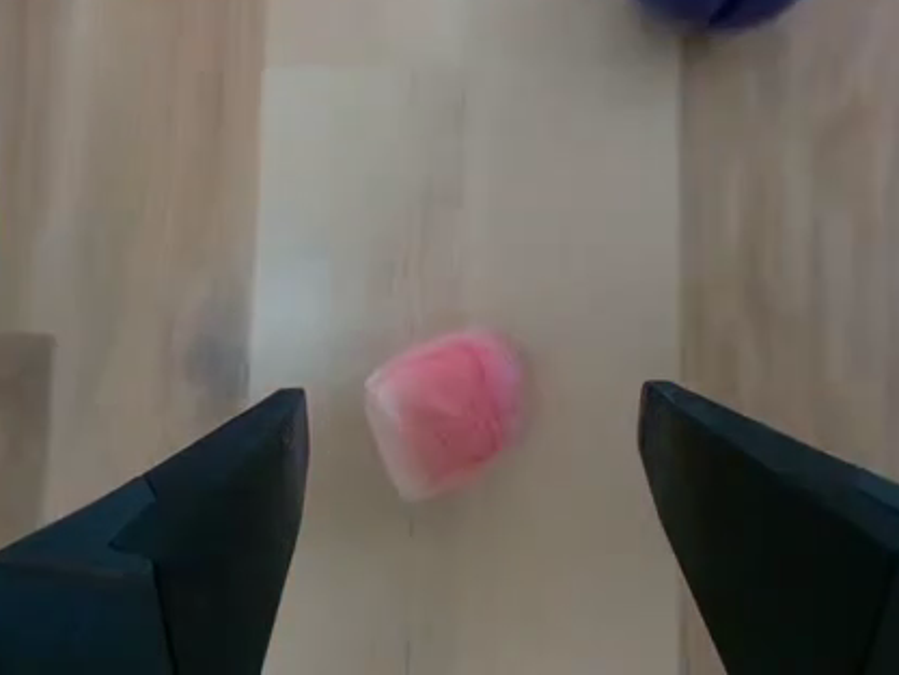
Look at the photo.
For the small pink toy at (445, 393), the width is 0.03 m.
